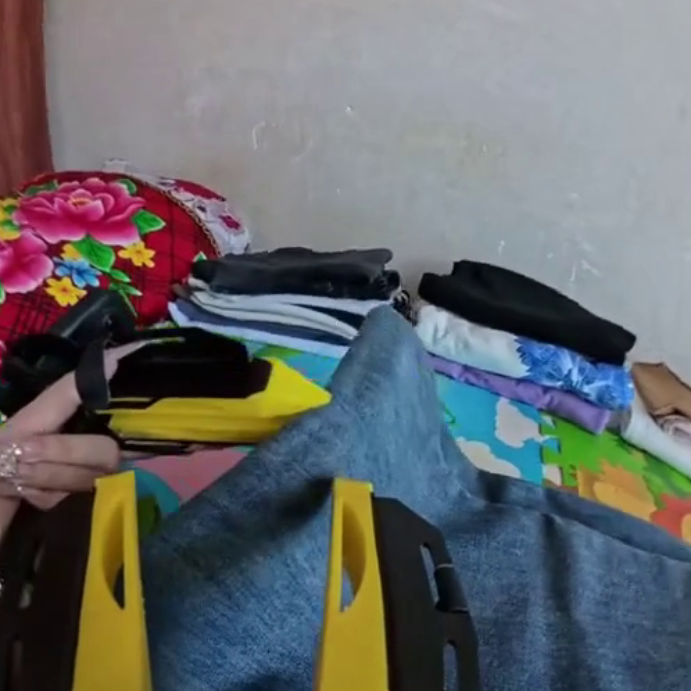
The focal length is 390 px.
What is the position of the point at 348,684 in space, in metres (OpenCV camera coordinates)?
(0.005, 0.056, 0.050)

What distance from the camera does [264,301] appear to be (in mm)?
823

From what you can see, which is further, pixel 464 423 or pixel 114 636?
pixel 464 423

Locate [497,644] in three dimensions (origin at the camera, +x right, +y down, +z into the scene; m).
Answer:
(0.148, 0.228, 0.255)

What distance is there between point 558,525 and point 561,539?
18 millimetres

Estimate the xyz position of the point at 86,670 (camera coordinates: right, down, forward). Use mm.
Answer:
(-42, 53, 38)

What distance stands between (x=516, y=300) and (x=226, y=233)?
820 mm

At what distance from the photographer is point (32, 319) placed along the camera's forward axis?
0.56 metres

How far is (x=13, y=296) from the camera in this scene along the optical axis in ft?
1.81

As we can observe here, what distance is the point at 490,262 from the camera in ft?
3.86

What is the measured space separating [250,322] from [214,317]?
0.303ft

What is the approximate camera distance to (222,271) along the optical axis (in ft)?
2.71

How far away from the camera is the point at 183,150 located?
4.245 feet

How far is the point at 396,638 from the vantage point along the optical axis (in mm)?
61

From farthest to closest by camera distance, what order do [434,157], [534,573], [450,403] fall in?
[434,157] → [450,403] → [534,573]

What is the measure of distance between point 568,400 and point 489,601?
0.57m

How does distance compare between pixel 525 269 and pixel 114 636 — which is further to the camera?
pixel 525 269

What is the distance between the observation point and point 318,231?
1.29 m

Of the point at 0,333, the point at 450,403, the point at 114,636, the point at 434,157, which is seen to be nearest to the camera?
the point at 114,636

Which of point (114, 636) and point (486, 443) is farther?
point (486, 443)

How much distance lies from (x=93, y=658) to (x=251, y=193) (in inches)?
55.34

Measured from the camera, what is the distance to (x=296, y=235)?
1308 mm

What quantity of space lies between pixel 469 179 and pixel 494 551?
3.447 feet
